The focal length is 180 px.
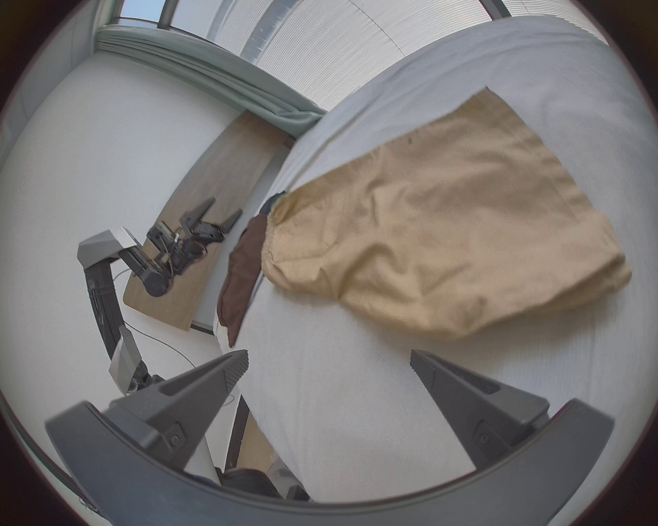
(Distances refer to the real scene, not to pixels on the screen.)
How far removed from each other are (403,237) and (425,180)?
7.6cm

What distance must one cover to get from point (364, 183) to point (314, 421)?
0.311 m

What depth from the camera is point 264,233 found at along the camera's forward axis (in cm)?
53.0

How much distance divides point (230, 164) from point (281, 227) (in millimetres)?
923

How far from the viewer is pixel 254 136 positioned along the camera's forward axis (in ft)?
3.374

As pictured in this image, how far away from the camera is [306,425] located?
0.166 m

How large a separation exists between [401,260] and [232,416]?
4.614ft

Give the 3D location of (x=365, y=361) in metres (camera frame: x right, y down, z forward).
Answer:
(0.037, 0.094, 0.158)

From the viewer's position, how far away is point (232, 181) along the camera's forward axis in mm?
938

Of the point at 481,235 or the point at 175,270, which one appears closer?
the point at 481,235

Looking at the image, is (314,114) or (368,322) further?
(314,114)

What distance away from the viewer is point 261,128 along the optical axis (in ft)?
3.470

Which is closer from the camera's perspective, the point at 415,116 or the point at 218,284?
the point at 415,116

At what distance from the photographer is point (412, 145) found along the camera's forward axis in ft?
0.657

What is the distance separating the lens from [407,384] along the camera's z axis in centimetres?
11.9

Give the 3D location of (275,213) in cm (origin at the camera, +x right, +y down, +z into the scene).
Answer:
(-12.1, -11.4, 38.9)

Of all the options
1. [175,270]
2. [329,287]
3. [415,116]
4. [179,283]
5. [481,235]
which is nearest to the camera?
[481,235]

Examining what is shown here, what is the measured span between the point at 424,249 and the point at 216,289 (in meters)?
1.023

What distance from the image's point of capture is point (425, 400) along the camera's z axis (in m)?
0.103

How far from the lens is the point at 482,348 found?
91 mm

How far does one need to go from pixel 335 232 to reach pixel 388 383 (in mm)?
197

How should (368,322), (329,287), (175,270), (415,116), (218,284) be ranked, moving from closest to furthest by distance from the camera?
(368,322) < (329,287) < (415,116) < (175,270) < (218,284)

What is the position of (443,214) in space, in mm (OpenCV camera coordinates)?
(111, -48, 149)
